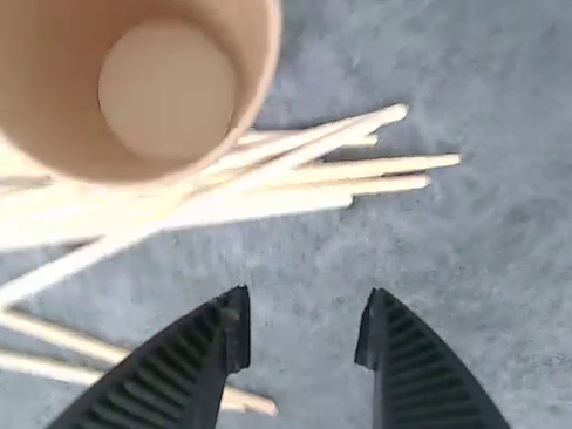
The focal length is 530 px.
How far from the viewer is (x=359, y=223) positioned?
234 mm

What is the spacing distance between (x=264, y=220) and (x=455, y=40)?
0.348 feet

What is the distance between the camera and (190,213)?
8.92 inches

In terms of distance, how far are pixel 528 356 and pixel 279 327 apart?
0.12m

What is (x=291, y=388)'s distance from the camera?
257 millimetres

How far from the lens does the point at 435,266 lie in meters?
0.24

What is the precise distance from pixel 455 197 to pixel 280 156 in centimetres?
7.7

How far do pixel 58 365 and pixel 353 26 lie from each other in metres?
0.20

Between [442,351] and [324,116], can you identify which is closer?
[442,351]

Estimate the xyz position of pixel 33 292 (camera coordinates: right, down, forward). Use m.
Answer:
(-0.115, 0.036, 0.240)

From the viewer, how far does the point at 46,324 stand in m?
0.24

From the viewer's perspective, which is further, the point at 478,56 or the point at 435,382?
the point at 478,56

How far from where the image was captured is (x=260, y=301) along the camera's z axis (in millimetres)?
244

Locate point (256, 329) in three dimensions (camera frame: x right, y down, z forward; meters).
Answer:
(-0.014, 0.054, 0.248)

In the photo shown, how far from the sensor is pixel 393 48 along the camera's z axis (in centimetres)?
21.2

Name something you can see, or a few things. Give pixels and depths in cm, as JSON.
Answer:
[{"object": "single cup", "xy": [124, 58], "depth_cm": 20.8}]

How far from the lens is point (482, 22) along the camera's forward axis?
0.690 ft
